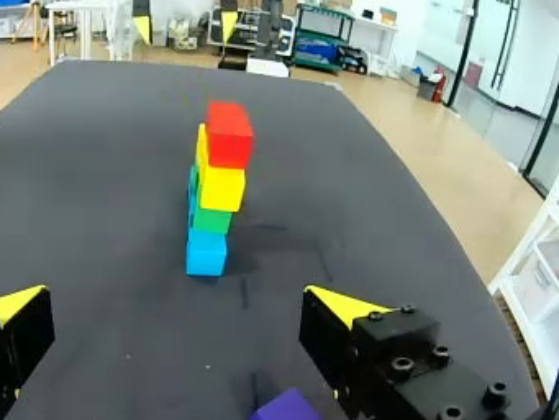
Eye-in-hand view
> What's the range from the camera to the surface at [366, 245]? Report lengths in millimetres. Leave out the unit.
377
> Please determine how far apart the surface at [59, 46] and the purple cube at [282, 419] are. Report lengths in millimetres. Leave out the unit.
3856
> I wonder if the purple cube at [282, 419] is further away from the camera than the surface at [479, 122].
no
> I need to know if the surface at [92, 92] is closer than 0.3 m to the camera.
no
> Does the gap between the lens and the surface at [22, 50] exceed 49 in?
yes
